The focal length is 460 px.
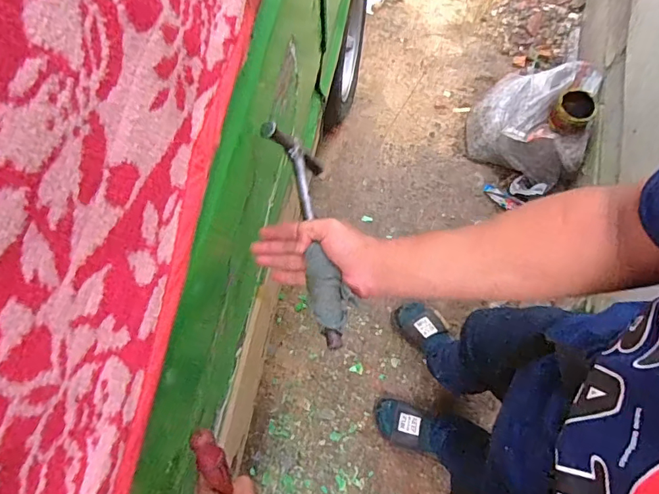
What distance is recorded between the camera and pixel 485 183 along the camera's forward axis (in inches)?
57.28

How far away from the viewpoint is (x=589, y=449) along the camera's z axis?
30.0cm

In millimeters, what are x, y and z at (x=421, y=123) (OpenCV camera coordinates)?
(307, -412, 1542)

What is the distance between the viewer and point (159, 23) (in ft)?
1.015

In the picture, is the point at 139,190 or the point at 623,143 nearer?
the point at 139,190

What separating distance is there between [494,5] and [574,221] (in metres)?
1.633

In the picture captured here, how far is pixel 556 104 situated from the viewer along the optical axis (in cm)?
125.6

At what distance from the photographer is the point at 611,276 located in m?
0.385

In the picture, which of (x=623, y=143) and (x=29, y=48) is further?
(x=623, y=143)

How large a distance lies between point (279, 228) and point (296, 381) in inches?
32.50

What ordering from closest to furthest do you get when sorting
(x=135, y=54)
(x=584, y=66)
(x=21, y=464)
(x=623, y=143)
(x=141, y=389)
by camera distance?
(x=21, y=464)
(x=135, y=54)
(x=141, y=389)
(x=623, y=143)
(x=584, y=66)

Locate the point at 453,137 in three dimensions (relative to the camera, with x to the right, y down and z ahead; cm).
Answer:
(40.4, -35.7, 151.4)

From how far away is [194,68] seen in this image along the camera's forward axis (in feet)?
1.202

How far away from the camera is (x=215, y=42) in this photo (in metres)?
0.386

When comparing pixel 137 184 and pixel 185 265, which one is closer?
pixel 137 184

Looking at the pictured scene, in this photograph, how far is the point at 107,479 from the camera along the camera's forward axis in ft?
1.018

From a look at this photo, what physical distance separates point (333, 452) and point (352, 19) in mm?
1238

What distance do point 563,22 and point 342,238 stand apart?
1622mm

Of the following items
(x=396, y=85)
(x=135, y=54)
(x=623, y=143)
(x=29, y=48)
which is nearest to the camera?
(x=29, y=48)

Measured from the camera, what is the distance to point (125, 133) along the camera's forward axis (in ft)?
0.967

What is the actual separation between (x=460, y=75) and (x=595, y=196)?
136.0 centimetres

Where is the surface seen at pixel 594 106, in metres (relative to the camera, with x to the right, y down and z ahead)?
(0.709, -0.378, 1.244)

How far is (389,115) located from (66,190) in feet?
4.590
